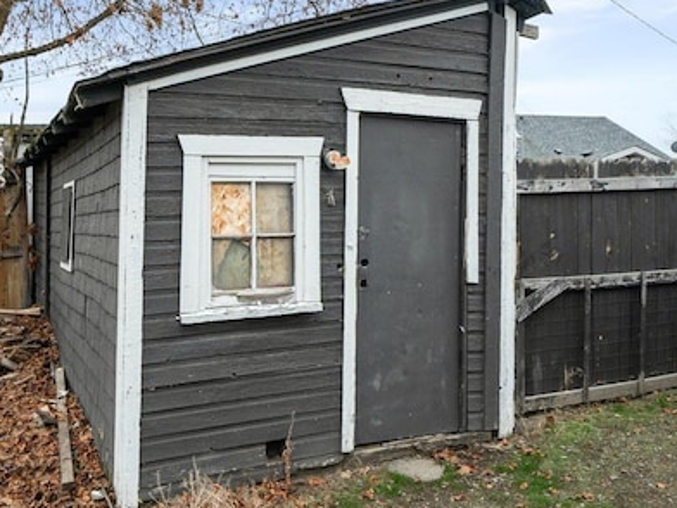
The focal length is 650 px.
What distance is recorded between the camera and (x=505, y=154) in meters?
4.81

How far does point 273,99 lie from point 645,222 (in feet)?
12.0

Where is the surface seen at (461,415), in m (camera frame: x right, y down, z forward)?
(0.86, 1.14, 4.82)

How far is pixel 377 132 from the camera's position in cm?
437

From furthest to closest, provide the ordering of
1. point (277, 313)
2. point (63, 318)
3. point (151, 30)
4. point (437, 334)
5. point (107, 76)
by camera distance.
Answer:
1. point (151, 30)
2. point (63, 318)
3. point (437, 334)
4. point (277, 313)
5. point (107, 76)

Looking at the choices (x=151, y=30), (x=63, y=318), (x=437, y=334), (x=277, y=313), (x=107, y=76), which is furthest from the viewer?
(x=151, y=30)

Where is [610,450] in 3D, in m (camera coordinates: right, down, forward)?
(1.88, 1.36, 4.89)

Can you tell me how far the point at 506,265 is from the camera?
4.88 meters

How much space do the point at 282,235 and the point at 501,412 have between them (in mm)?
2178

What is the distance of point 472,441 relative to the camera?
4856 millimetres

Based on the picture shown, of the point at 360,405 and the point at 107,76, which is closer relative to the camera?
the point at 107,76

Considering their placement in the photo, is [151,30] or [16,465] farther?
[151,30]

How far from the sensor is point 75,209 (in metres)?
5.42

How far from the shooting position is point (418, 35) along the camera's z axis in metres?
4.48

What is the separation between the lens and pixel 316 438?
4216 millimetres

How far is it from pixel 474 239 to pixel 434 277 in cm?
39

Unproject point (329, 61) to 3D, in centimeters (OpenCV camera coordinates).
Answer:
(-6, -124, 414)

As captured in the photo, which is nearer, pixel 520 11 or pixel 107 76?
pixel 107 76

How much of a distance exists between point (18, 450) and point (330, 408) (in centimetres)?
223

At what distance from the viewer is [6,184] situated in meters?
7.62

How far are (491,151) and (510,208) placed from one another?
17.5 inches

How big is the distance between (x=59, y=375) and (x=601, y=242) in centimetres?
481

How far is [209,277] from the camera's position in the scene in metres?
3.77
